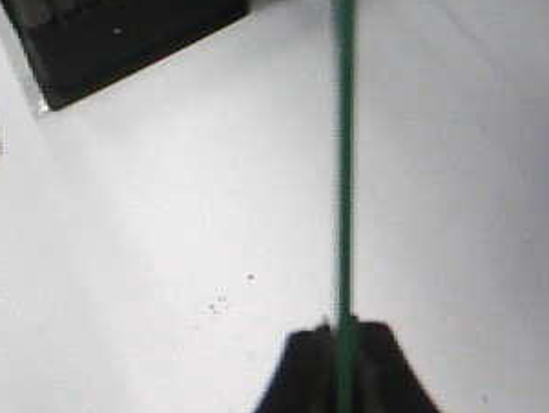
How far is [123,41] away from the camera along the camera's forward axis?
0.372 m

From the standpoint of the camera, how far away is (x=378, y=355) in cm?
10.3

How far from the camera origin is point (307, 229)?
12.88 inches

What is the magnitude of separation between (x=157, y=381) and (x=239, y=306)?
3.7 centimetres

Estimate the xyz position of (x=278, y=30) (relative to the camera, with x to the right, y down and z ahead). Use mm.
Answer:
(1, -75, 379)

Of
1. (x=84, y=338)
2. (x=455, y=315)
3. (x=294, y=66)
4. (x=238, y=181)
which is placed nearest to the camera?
(x=455, y=315)

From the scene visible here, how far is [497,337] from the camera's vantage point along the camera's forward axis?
29.4 centimetres

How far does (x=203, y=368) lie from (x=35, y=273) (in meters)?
0.077

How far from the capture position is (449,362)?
29.2 cm

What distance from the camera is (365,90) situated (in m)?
0.355

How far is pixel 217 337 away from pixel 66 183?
94 mm

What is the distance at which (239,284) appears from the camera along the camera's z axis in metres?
0.321

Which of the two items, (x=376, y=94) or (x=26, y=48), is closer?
(x=376, y=94)

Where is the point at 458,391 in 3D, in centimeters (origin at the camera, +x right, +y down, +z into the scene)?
(5.9, 5.9, 28.7)

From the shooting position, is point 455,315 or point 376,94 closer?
point 455,315

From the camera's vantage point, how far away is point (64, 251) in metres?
0.342

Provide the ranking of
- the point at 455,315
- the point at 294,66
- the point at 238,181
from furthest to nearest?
the point at 294,66 → the point at 238,181 → the point at 455,315

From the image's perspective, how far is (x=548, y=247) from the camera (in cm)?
30.6

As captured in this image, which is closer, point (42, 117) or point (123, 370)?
point (123, 370)

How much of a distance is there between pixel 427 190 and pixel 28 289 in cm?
15.0

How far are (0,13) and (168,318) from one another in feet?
0.591

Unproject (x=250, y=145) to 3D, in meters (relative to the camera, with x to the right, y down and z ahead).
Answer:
(-0.009, -0.024, 0.351)
